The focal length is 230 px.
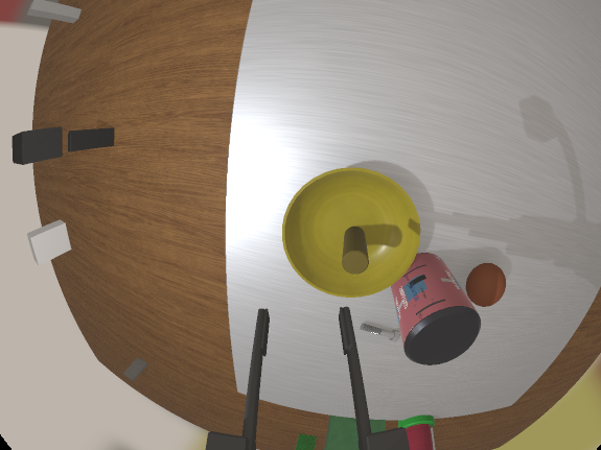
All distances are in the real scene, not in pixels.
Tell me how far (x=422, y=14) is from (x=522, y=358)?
0.616 metres

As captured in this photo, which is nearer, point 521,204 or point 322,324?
point 521,204

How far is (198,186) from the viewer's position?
3.904ft

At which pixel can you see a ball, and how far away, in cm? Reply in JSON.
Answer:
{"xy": [485, 284], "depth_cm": 19.7}

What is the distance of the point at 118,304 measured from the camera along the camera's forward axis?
1.870 m

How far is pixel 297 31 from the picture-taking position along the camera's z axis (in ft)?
0.636

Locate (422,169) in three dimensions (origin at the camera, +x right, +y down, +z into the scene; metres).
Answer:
(0.129, -0.058, 0.218)

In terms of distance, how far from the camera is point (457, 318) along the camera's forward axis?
0.147 metres

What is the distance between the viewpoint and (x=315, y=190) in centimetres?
23.0

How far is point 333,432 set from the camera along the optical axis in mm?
1460

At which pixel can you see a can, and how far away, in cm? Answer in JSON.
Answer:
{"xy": [434, 312], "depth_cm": 15.4}

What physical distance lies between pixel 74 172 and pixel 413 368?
8.929ft

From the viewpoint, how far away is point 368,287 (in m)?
0.244

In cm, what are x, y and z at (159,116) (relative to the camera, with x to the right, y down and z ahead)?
(-84.2, -63.3, 110.2)

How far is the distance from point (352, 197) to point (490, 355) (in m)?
0.396

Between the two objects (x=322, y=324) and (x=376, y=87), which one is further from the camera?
(x=322, y=324)

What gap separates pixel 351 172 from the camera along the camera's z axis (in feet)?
0.683

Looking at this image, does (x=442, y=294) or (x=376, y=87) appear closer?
(x=442, y=294)

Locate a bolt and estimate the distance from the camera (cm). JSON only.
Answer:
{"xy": [382, 331], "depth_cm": 28.2}

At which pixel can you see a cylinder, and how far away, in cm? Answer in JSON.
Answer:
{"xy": [354, 251], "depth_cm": 19.1}

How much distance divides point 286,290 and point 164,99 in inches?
53.44

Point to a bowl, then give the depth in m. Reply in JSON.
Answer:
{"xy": [343, 210], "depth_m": 0.247}
